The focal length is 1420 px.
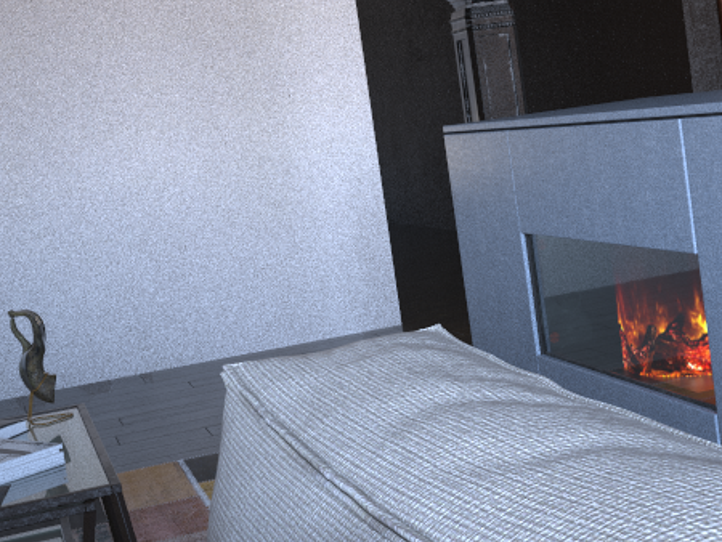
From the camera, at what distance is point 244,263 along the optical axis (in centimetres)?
586

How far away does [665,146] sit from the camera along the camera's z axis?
2569 mm

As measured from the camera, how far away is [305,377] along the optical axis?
1431 mm

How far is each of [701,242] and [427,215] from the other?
26.6 ft

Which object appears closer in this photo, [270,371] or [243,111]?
[270,371]

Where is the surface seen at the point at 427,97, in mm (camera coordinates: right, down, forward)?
(477, -1243, 10132)

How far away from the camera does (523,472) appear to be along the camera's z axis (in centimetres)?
92

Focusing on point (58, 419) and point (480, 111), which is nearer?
point (58, 419)

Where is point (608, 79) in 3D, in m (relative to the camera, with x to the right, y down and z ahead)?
(1.26, -0.98, 7.16)

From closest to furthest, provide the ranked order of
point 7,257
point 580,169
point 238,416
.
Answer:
point 238,416, point 580,169, point 7,257

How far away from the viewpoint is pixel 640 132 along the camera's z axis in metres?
2.66

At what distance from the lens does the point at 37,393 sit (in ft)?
8.99

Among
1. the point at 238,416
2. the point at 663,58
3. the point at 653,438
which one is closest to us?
the point at 653,438

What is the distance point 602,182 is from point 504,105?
1.22 m

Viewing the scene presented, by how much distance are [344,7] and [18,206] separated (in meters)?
1.52

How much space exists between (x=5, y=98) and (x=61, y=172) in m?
0.35

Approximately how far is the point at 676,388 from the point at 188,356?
3355 mm

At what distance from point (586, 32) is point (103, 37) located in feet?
9.06

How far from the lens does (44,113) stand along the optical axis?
5623 mm

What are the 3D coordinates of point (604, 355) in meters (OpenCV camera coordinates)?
(0.53, 0.18, 3.06)

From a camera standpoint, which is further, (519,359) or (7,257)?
(7,257)

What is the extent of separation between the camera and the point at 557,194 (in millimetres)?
3110

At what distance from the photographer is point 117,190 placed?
5714mm
